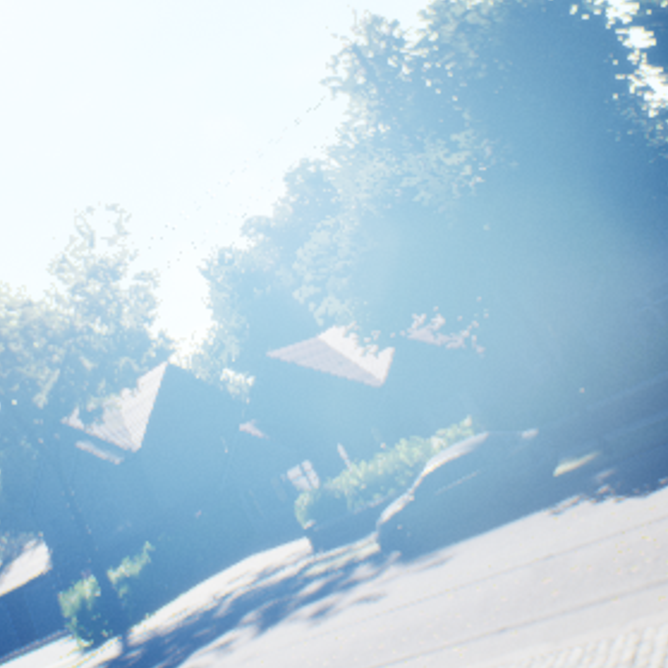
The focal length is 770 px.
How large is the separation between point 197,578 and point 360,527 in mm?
15314

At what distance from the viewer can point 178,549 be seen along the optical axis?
129 feet

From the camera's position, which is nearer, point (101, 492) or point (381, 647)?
point (381, 647)

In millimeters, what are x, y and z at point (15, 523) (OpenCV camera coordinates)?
(-31177, 17924, 75549)

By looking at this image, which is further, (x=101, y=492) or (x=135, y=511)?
(x=101, y=492)

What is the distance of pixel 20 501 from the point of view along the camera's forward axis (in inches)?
2973

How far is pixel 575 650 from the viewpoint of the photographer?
10555 millimetres

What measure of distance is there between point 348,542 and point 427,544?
6.02 meters

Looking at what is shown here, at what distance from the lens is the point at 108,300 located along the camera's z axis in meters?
37.5

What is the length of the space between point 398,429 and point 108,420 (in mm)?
19751

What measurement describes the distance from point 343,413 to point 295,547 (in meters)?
7.44

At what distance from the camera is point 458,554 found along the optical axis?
18158 mm

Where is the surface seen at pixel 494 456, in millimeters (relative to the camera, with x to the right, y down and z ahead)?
(3577, 2639, 19660)

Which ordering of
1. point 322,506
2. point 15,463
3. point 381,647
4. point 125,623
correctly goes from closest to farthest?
point 381,647 < point 322,506 < point 125,623 < point 15,463

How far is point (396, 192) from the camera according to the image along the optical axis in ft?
79.8

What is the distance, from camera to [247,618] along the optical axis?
2281cm

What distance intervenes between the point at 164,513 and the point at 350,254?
26285 millimetres

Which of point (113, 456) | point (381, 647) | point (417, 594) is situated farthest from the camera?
point (113, 456)

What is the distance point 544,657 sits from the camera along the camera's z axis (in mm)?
10780

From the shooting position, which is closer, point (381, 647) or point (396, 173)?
point (381, 647)

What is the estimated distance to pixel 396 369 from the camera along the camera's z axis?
35.0m

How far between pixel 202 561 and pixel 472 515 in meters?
24.2

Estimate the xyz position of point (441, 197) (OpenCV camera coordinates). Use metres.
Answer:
(2.65, -3.56, 19.76)
